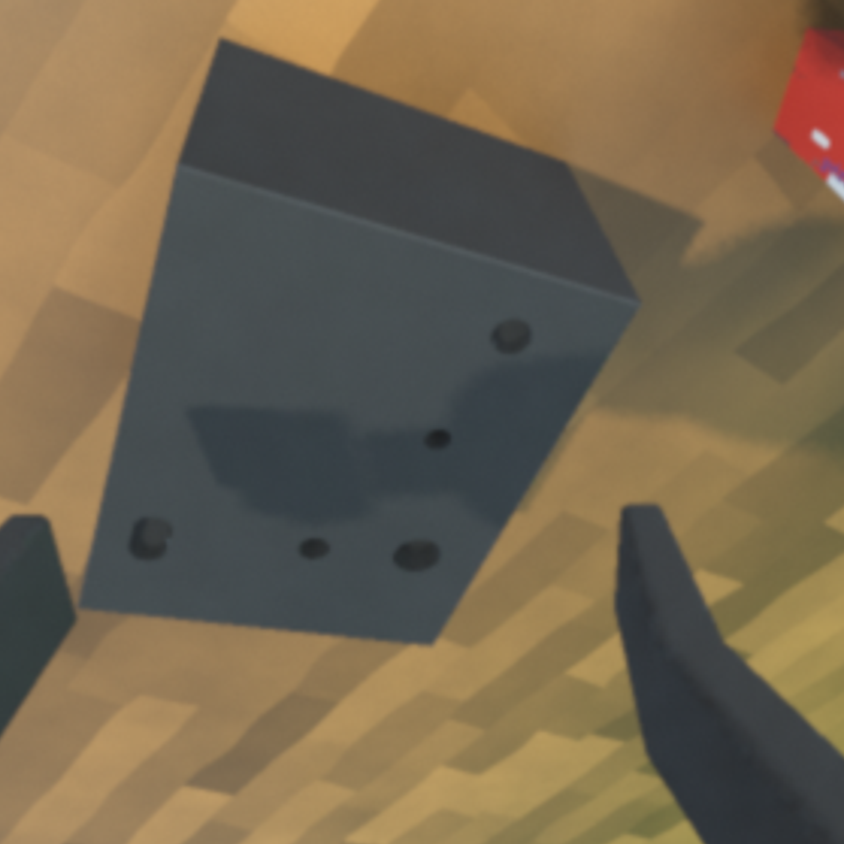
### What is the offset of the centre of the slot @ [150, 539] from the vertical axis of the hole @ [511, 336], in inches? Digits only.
3.2

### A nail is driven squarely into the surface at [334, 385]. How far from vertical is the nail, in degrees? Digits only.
0

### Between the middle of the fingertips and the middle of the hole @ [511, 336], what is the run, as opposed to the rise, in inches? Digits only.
1.2

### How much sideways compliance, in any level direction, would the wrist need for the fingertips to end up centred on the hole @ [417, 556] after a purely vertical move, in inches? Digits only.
2.0

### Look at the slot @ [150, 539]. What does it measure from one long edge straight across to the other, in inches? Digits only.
0.3

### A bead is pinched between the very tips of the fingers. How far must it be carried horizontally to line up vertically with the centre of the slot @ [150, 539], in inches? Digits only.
2.1

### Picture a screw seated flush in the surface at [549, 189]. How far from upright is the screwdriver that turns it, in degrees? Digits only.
90

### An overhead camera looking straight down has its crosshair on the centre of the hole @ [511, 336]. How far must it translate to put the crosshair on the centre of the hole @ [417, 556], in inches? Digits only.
2.3

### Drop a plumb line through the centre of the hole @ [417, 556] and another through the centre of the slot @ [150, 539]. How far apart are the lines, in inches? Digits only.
2.1

